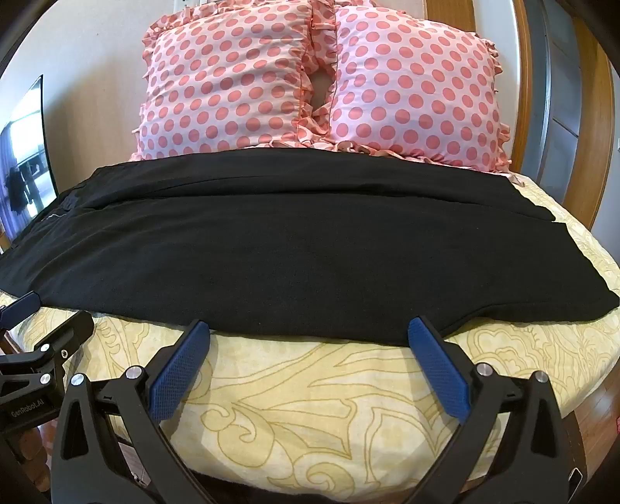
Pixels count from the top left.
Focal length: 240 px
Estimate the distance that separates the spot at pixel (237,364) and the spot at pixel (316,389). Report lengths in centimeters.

Approximately 3.8 centimeters.

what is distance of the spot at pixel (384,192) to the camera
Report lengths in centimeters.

I'd estimate 23.7 centimeters.

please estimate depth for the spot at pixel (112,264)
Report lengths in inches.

Close to 5.8 inches.

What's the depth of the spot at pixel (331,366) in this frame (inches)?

About 3.9 inches from the camera.

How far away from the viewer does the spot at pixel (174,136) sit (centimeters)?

About 41.8 centimeters.

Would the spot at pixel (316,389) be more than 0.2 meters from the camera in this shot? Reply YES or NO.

NO.

